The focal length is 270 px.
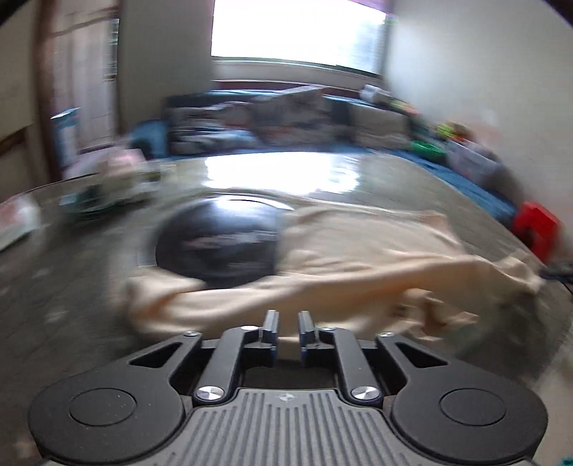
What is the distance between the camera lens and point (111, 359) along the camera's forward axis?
0.621 feet

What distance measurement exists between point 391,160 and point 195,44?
1.839 metres

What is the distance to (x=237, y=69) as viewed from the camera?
2183 mm

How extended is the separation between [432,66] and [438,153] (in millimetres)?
1093

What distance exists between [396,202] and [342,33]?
3105mm

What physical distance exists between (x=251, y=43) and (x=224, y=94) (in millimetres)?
1094

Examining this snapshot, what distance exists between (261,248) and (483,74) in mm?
2602

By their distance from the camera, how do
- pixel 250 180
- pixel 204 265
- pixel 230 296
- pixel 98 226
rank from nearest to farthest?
pixel 230 296 < pixel 204 265 < pixel 98 226 < pixel 250 180

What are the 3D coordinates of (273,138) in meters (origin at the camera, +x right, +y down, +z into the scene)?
(-0.113, -0.855, 1.875)

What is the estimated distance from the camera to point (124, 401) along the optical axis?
50 millimetres

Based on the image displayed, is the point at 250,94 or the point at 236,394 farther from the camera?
the point at 250,94

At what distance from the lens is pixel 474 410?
4.5cm

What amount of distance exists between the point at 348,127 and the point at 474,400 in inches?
97.30

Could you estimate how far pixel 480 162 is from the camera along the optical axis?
1.611 m

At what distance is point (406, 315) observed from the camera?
9.39 inches

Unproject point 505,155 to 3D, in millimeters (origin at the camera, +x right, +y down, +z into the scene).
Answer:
(1811, -799, 1546)

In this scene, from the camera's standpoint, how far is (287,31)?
216.4 cm

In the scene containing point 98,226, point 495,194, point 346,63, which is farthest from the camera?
point 346,63

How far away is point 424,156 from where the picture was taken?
1.996m

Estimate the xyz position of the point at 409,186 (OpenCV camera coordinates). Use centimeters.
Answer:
(29.1, -15.6, 57.6)

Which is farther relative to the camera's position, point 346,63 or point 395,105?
point 346,63

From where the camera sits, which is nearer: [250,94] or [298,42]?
[250,94]

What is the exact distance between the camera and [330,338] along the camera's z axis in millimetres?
101
